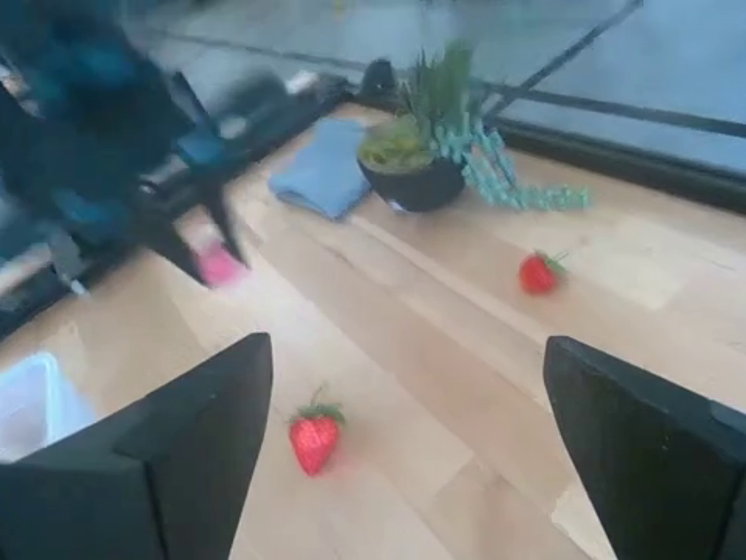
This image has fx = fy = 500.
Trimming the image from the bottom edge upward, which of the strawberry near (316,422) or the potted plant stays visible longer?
The potted plant
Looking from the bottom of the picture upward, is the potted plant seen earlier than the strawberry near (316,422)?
No
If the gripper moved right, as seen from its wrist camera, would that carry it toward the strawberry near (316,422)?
No
